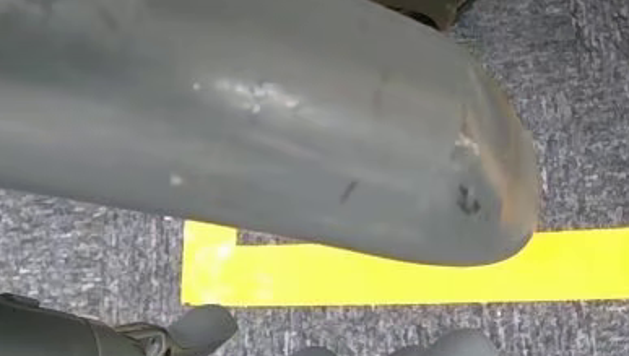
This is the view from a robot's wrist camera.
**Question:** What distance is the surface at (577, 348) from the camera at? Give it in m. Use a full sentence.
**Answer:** The surface at (577, 348) appears at a camera distance of 0.654 meters.

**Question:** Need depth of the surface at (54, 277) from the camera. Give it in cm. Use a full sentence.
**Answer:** The camera is separated from the surface at (54, 277) by 85.9 centimeters.

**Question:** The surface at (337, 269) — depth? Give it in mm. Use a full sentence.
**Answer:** Relative to the camera, the surface at (337, 269) sits at a depth of 751 millimeters.

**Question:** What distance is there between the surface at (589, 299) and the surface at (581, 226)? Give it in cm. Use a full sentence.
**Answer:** The distance separating the surface at (589, 299) and the surface at (581, 226) is roughly 7.0 centimeters.

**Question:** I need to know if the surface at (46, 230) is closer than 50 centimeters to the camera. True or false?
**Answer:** False

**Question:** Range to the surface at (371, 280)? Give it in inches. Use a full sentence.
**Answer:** In this image, the depth of the surface at (371, 280) is roughly 29.0 inches.

